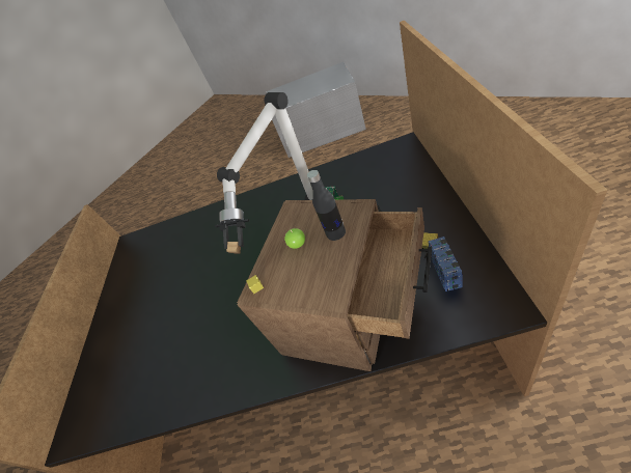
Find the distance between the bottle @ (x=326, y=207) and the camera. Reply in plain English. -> Roughly 0.95 m.
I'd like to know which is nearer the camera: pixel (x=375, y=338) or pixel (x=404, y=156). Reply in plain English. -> The nearer one is pixel (x=375, y=338).
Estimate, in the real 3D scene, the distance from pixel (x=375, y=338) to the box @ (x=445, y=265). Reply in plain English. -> That's roughly 0.34 m.
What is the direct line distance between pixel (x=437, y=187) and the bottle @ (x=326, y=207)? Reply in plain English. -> They're about 0.78 m apart.
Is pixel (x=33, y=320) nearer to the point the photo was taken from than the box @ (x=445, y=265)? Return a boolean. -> false
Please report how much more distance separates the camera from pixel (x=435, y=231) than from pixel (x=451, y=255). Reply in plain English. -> About 0.20 m.
